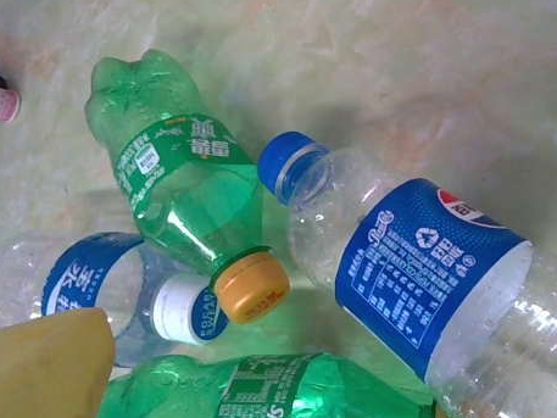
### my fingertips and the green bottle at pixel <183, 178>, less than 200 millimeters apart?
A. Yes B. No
A. Yes

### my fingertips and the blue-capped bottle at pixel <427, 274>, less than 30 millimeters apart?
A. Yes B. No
B. No

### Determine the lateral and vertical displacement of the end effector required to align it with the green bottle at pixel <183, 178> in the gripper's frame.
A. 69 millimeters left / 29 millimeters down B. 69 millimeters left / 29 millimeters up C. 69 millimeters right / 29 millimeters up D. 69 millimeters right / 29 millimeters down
A. 69 millimeters left / 29 millimeters down

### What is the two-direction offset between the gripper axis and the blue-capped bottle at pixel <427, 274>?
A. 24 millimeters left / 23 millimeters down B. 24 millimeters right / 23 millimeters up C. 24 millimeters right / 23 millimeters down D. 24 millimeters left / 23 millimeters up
C. 24 millimeters right / 23 millimeters down

